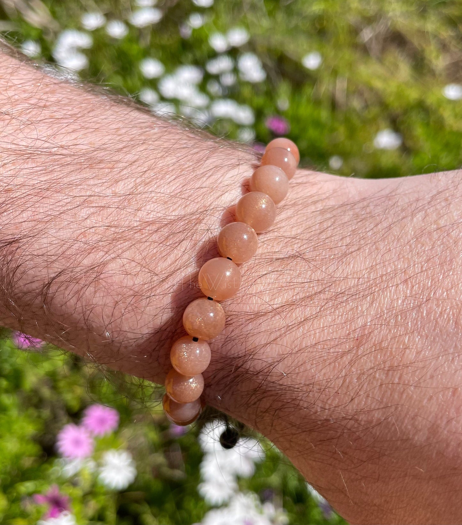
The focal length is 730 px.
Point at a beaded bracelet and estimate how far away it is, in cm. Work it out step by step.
Location: (225, 280)
Opposite edges: (168, 419), (284, 140)
Size in pixels = sqrt((284 - 168)^2 + (419 - 140)^2) = 302 px
Physical size: about 5.8 cm
Distance = focal length * physical size / size in pixels = 730 * 5.8 / 302 = 14.0 cm
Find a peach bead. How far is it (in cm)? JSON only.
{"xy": [219, 278], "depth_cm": 13.7}
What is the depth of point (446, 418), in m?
0.13
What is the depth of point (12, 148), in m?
0.14
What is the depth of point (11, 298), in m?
0.14
